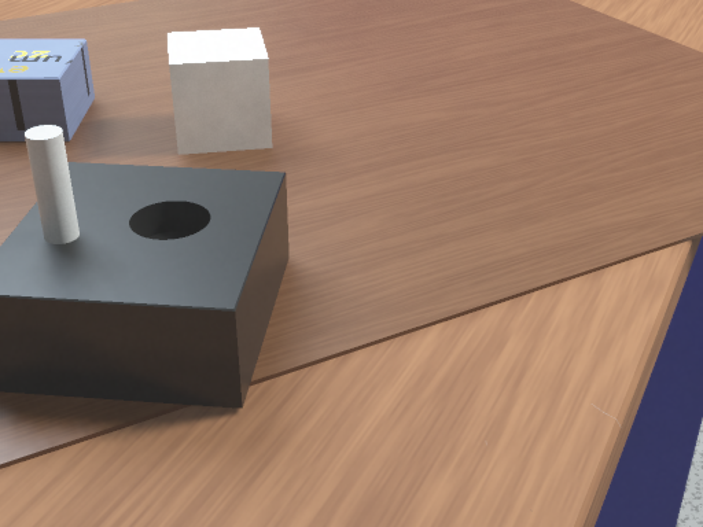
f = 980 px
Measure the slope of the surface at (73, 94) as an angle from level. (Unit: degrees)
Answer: approx. 90 degrees
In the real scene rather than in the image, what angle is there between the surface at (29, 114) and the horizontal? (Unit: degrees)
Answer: approx. 90 degrees
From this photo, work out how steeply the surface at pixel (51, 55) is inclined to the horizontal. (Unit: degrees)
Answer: approx. 0 degrees
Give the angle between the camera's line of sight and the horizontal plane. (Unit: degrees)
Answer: approx. 32 degrees
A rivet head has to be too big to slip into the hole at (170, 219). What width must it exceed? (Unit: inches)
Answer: approx. 1 in
